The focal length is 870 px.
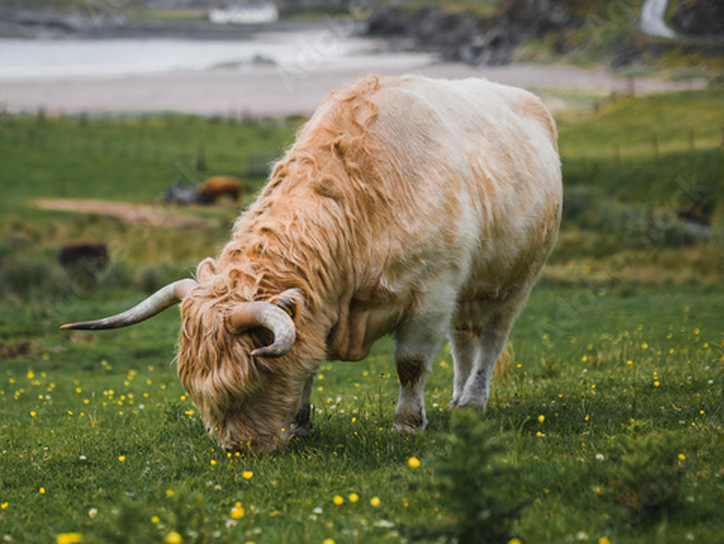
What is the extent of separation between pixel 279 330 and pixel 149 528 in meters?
1.73

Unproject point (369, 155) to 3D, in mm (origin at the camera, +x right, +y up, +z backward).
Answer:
(52, 1044, -7839)

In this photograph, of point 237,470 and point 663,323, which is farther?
point 663,323

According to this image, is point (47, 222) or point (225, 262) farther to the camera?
point (47, 222)

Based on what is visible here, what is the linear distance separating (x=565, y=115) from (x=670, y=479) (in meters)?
59.4

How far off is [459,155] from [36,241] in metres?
25.0

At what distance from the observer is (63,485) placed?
727cm

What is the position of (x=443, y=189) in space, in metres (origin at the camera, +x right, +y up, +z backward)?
(0.71, 0.75, -7.95)

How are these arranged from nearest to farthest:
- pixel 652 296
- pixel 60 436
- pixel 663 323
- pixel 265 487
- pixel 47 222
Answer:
pixel 265 487, pixel 60 436, pixel 663 323, pixel 652 296, pixel 47 222

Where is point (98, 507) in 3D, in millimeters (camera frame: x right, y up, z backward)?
(-2044, -1818, -6599)

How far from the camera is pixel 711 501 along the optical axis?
6.16 m

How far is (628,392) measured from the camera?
10269 millimetres

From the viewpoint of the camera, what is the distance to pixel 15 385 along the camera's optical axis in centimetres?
1368

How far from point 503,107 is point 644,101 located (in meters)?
53.9

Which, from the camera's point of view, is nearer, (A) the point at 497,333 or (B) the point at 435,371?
(A) the point at 497,333

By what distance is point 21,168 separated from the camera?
42562mm

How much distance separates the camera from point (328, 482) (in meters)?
6.95

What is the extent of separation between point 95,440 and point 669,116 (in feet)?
168

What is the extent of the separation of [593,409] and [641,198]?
30696 mm

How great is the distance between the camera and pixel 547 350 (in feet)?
50.6

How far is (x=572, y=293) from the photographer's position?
924 inches

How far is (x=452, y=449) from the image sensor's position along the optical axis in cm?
556

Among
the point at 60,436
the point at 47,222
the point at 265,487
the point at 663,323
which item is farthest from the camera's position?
the point at 47,222
